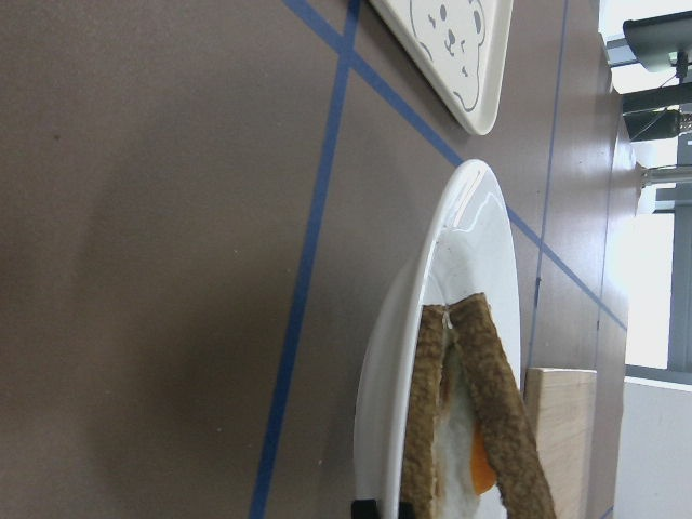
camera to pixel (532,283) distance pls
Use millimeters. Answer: I'd estimate 578 mm.
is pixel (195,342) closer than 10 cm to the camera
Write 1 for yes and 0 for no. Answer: 0
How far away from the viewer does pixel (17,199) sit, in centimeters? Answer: Close to 14.4 cm.
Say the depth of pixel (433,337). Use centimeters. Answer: It's 16.7 cm away.
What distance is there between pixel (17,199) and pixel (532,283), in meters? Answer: Around 0.535 m, point to point.
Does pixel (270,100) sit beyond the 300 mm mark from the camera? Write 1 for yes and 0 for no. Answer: 0
